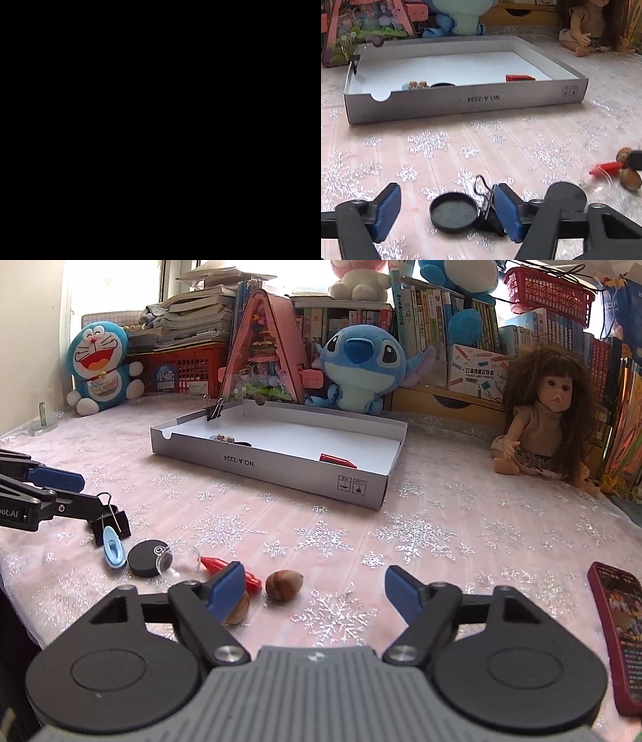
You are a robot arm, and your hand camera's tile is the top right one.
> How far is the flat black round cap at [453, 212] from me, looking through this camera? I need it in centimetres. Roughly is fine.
Approx. 18 centimetres.
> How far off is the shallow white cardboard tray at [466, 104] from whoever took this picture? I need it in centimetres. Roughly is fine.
Approx. 30 centimetres.
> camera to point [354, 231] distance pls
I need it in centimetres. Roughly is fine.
Approx. 7 centimetres.
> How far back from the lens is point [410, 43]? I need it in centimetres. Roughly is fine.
Approx. 46 centimetres.
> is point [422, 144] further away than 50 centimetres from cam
No.
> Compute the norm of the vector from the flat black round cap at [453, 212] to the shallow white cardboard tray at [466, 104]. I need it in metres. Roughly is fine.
Approx. 0.14 metres.
